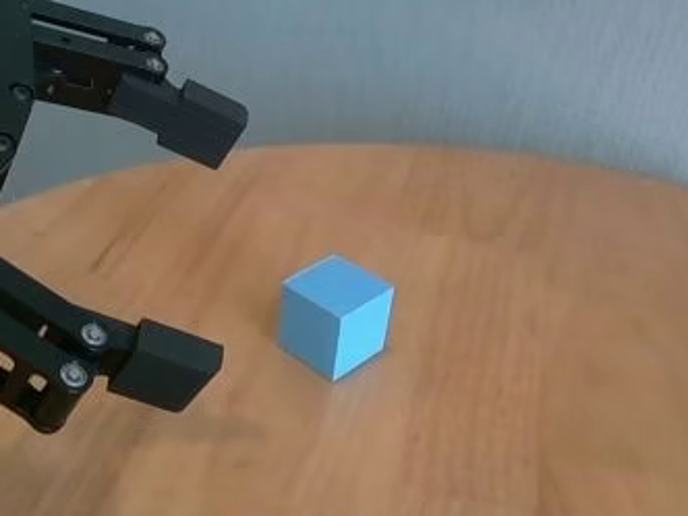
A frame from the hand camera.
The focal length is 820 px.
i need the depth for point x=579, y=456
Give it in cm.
Close to 28.9 cm.
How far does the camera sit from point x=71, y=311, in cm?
I'd estimate 14.9 cm.
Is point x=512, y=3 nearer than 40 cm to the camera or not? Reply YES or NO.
NO
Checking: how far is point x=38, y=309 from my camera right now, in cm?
Looks like 14.5 cm.
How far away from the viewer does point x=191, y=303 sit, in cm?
It's about 33.9 cm away.
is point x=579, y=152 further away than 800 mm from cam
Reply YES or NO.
NO
